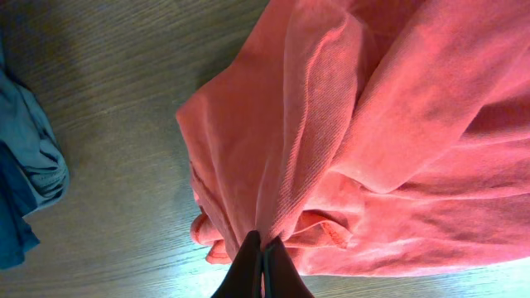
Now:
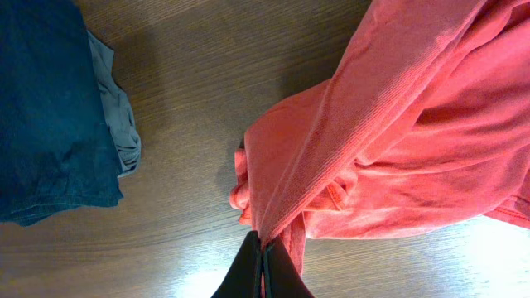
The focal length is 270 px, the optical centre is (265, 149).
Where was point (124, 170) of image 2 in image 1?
[41, 202]
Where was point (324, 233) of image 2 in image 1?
[320, 268]
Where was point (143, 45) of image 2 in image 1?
[43, 17]
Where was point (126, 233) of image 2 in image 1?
[68, 269]
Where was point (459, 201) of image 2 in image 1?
[511, 235]
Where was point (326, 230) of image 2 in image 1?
[323, 265]
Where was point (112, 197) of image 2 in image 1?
[10, 253]
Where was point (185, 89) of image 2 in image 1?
[116, 84]
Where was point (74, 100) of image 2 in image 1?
out of view
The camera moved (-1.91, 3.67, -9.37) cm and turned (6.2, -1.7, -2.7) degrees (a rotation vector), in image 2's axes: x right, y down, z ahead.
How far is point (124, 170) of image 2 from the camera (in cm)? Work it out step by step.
In image 1: (41, 202)
Lens distortion: small
Corrected for the turn = (41, 202) rotated by (-6.2, 1.7, 2.7) degrees = (46, 221)
Parallax in x = 46 − 124 = -78 px
Pixels from centre = 46 − 265 = -219 px
Depth = (focal length × move right − pixels from centre × move ahead) / parallax = (270 × (-1.91) − (-219) × (-9.37)) / (-78) = (-515.7 − 2052.03) / (-78) = -2567.73 / (-78) = 32.9 cm
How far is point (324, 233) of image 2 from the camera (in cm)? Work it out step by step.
In image 1: (320, 268)
Lens distortion: small
Corrected for the turn = (320, 268) rotated by (-6.2, 1.7, 2.7) degrees = (325, 309)
Parallax in y = 309 − 233 = 76 px
Pixels from centre = 309 − 149 = 160 px
Depth = (focal length × move down − pixels from centre × move ahead) / parallax = (270 × 3.67 − 160 × (-9.37)) / 76 = (990.9 − (-1499.2)) / 76 = 2490.1 / 76 = 32.8 cm
